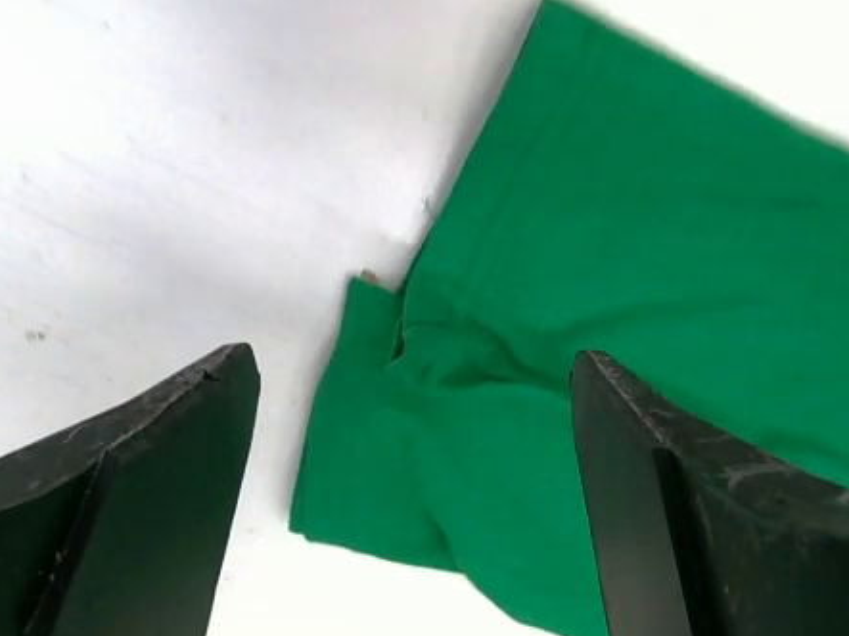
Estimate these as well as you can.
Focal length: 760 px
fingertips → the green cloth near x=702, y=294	13.4 centimeters.
